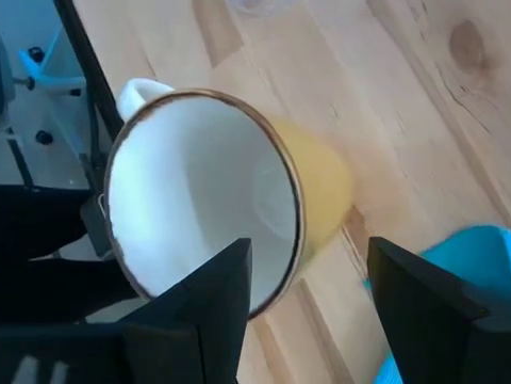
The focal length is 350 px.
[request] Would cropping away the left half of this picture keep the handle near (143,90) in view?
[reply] No
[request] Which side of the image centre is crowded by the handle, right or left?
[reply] Left
